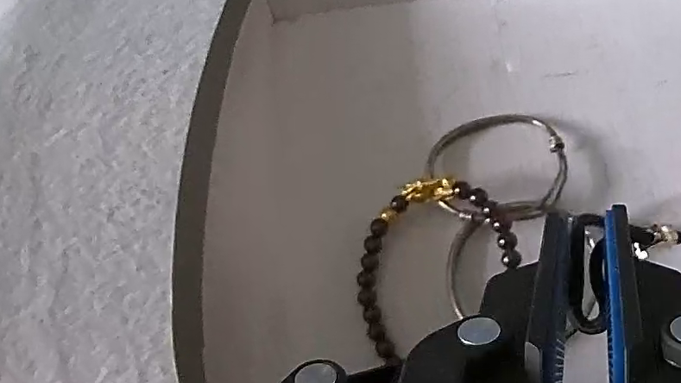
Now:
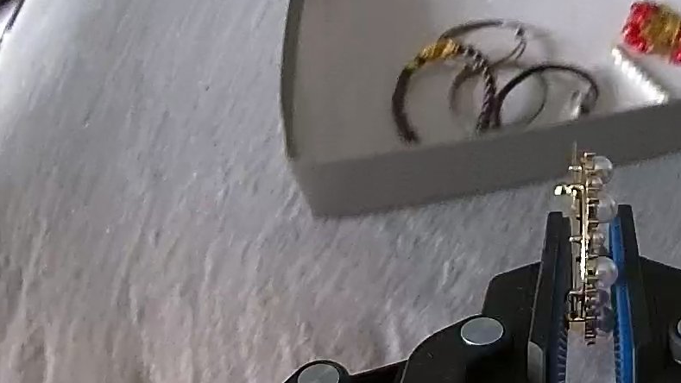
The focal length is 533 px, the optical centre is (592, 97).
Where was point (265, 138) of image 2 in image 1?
hidden
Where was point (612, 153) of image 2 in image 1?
out of view
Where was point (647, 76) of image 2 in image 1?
out of view
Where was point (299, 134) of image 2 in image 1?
out of view
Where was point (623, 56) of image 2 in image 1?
out of view
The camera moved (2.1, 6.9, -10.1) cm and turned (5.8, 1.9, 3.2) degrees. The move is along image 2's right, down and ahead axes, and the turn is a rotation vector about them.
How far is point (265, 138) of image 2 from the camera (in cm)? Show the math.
In image 1: hidden, so can't triangulate
Depth ≈ 20.8 cm
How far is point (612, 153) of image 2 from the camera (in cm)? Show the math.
In image 1: out of view, so can't triangulate
Depth ≈ 21.8 cm
